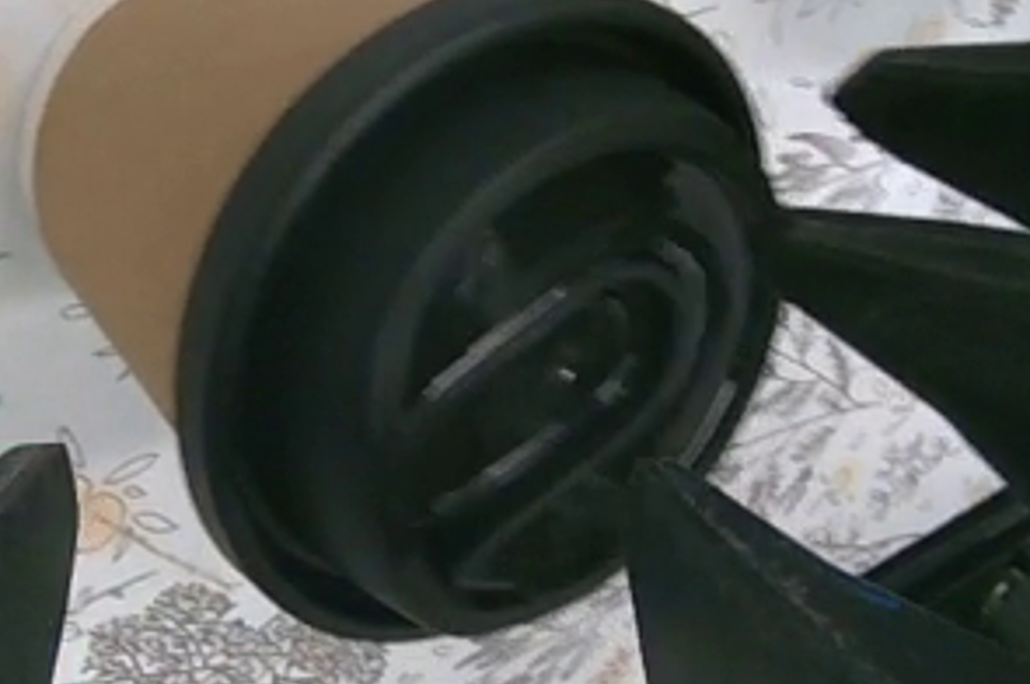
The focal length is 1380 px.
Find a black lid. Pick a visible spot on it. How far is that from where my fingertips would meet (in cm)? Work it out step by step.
Where the fingertips would meet: pixel (344, 482), depth ≈ 14.9 cm
Black lid: pixel (480, 294), depth ≈ 14.9 cm
Ahead = object depth − fingertip depth = 14.9 − 14.9 = 0.0 cm
Right of the fingertips ≈ 1.5 cm
Down from the fingertips ≈ -2.0 cm
Distance = √(ahead² + right² + down²) = √(0.0² + 1.5² + (-2.0)²) = 2.5 cm
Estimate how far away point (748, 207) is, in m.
0.171
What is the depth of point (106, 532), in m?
0.267
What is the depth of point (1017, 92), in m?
0.149
